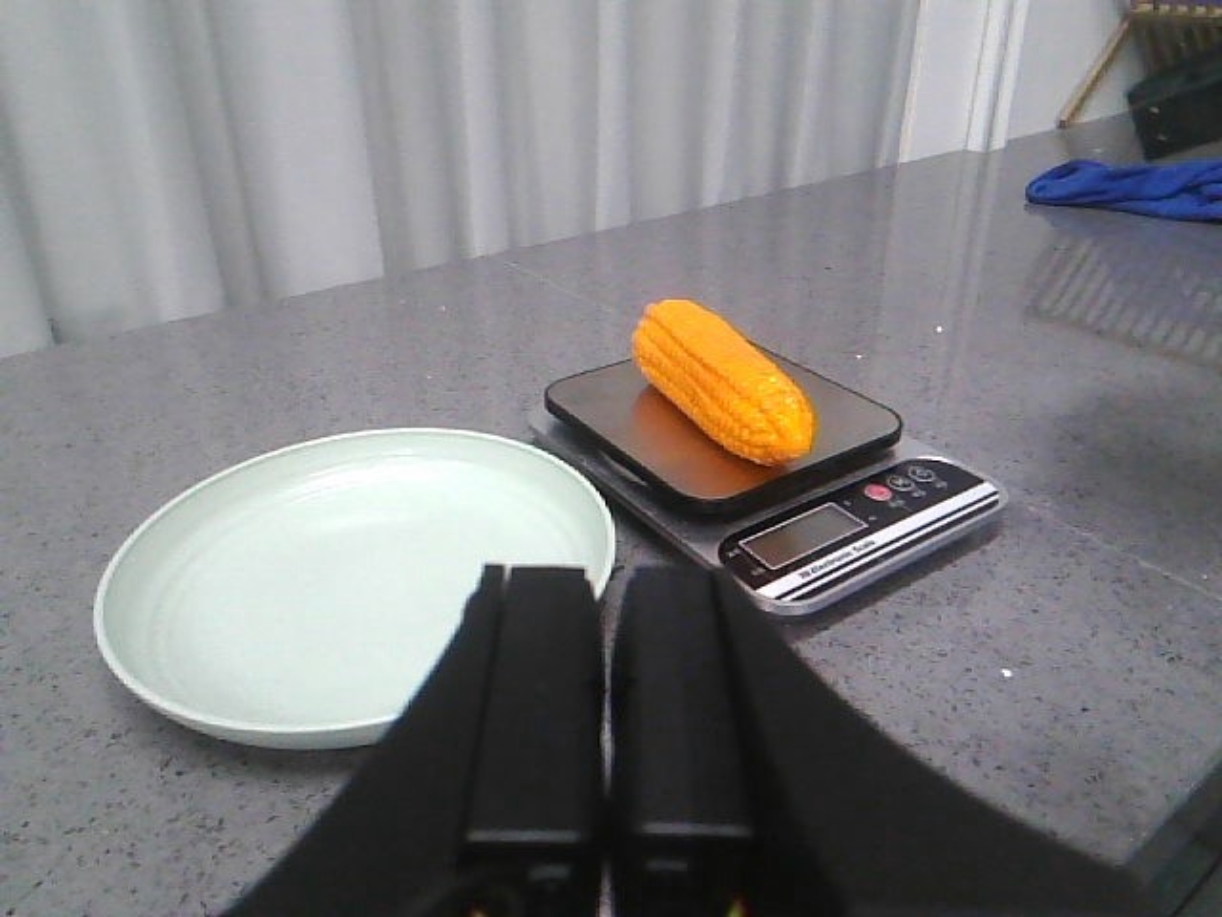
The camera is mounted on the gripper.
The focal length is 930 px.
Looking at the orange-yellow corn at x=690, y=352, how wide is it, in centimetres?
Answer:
4.5 cm.
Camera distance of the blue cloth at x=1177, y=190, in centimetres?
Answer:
93.2 cm.
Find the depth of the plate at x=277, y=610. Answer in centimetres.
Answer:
37.9 cm.
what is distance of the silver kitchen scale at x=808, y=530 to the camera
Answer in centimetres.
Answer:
40.1 cm.
